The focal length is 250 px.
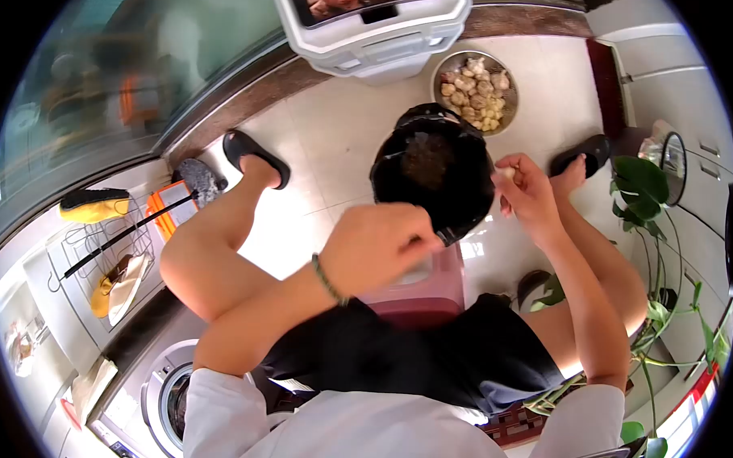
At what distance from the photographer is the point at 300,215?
2.460 feet

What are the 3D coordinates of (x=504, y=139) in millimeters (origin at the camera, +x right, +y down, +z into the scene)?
(356, -234, 541)

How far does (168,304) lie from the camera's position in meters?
0.552

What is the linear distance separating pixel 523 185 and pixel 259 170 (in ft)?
2.122

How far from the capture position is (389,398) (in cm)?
27.7

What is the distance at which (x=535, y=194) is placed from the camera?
25.7cm

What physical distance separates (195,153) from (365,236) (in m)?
0.874

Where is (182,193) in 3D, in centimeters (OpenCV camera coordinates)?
(-65.8, -13.6, 70.1)

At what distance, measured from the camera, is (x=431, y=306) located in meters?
0.510

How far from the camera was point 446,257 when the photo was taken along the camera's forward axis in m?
0.625

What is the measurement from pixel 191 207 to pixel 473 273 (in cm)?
100.4

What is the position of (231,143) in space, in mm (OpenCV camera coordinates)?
(-434, -281, 682)

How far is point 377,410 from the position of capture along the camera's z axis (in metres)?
0.242

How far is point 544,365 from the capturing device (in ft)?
0.921

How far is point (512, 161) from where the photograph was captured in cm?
28.8
